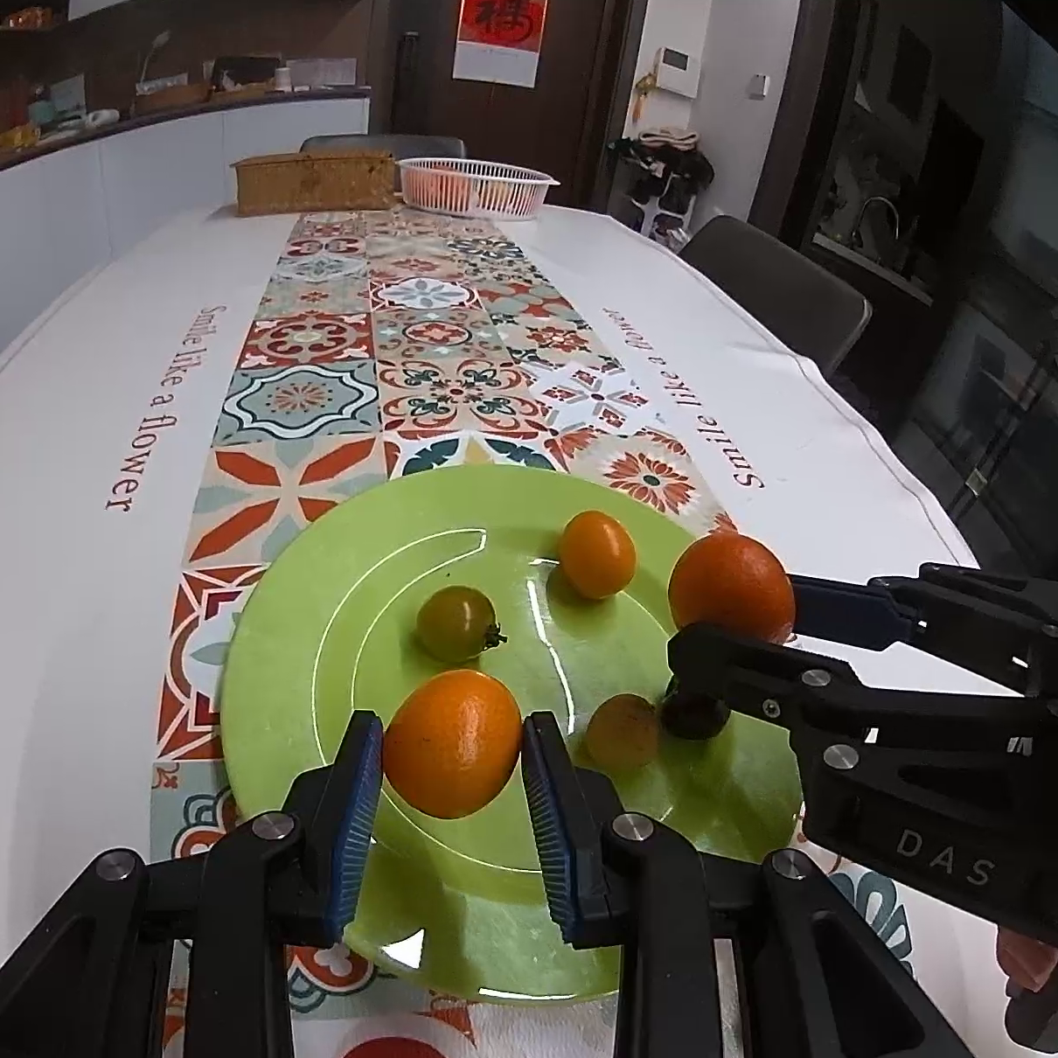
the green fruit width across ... 28 millimetres
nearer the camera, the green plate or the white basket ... the green plate
